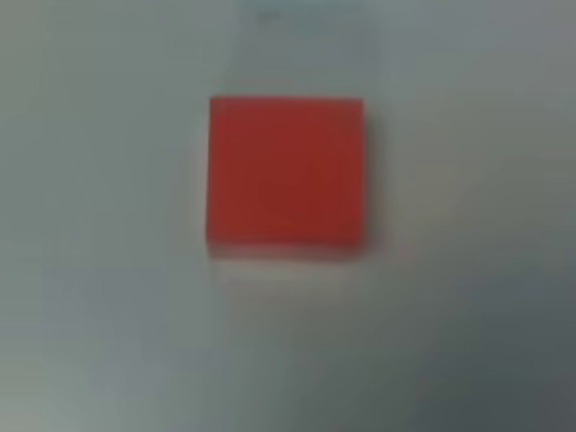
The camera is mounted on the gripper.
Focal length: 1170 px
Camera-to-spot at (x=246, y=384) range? Roughly 13.3 inches
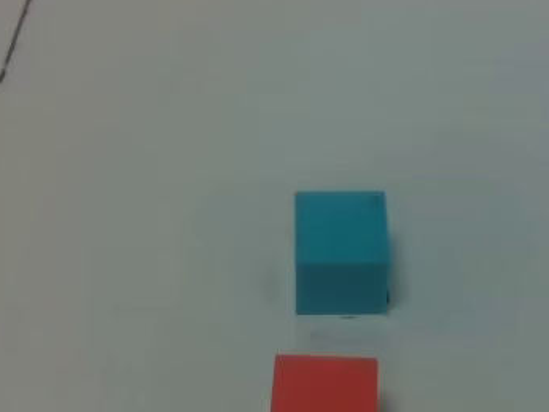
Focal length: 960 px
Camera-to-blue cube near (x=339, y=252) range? Roughly 16.2 inches
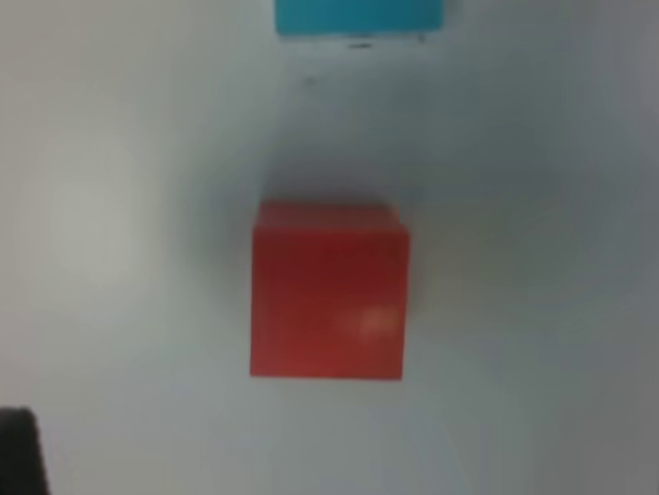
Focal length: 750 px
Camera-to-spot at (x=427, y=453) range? Roughly 9.9 inches
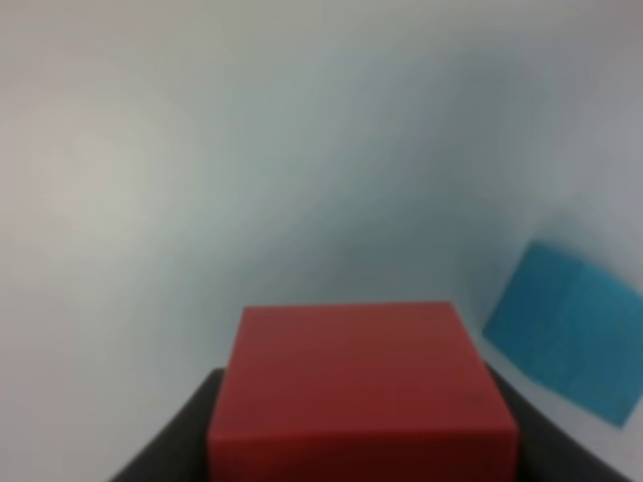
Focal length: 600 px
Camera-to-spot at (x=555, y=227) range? Roughly 9.2 inches
